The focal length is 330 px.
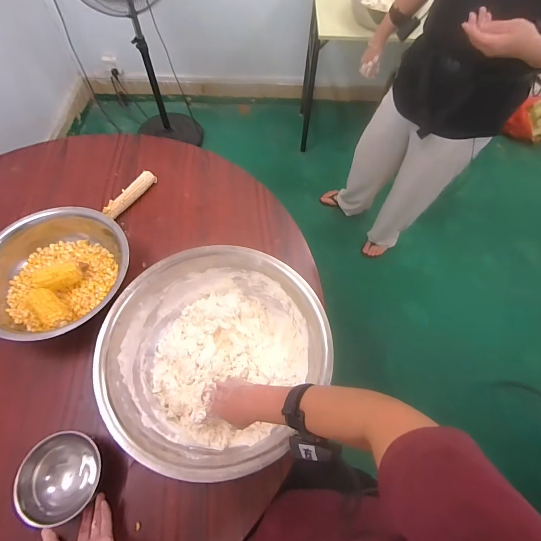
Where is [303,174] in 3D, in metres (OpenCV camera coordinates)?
(0.199, -0.581, 2.009)

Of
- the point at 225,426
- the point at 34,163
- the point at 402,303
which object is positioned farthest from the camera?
the point at 402,303

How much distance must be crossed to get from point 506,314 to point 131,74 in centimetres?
254.0

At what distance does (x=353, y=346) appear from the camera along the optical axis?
5.625 ft

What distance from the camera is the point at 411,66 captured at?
102.0 cm

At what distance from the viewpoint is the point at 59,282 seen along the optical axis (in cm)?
73.3

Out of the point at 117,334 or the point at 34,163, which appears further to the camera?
the point at 34,163

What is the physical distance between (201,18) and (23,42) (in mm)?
958

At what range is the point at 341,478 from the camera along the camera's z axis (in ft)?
1.827

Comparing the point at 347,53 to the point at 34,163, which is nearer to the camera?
the point at 34,163

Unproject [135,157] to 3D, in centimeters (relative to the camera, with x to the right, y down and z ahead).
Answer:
(-41.0, -34.5, 101.3)

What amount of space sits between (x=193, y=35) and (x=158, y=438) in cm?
224.9

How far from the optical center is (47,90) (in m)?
1.785

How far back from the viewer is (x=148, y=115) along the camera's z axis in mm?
2307

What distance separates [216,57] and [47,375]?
2.079 metres

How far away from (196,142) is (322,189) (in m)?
0.841

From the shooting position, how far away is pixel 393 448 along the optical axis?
30.7 cm

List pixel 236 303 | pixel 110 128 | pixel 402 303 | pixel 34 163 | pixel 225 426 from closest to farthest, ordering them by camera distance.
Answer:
pixel 225 426, pixel 236 303, pixel 34 163, pixel 402 303, pixel 110 128

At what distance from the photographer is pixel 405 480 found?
28.0 cm

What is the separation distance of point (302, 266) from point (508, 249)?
148.1cm

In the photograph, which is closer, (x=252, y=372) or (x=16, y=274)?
(x=252, y=372)

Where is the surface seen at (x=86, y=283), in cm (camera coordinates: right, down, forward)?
(-43.2, 3.1, 78.0)

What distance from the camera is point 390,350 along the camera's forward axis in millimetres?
1610
